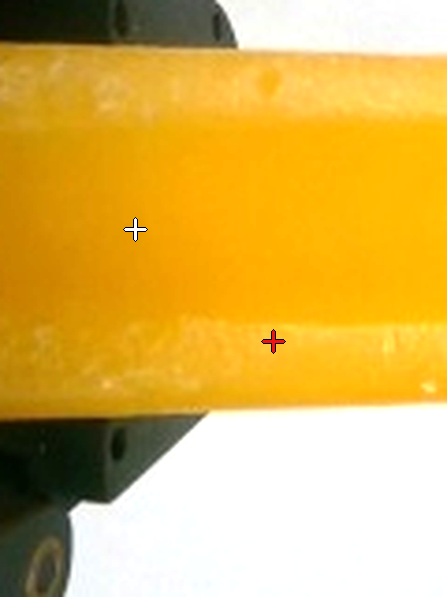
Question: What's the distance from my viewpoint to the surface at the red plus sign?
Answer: 7.8 cm

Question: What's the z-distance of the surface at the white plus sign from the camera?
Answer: 7.3 cm

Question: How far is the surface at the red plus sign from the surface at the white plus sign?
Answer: 1.7 cm

